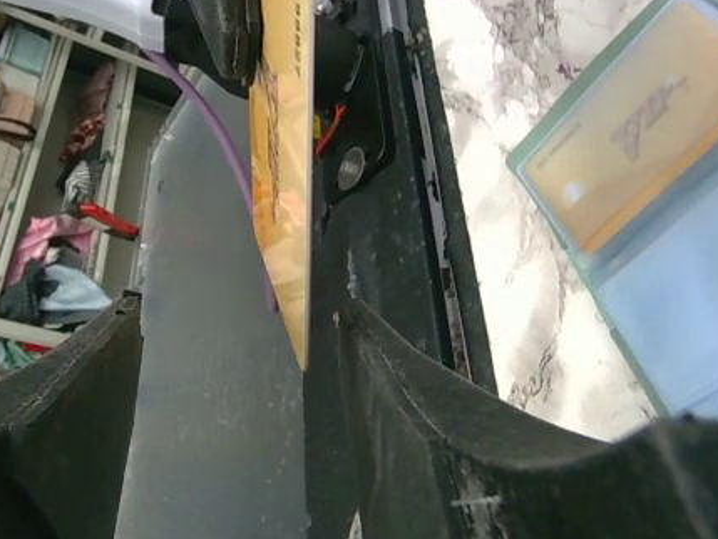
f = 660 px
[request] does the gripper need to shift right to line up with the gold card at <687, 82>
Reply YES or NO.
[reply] YES.
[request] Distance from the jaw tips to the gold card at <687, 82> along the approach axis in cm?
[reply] 10.5 centimeters along the approach axis.
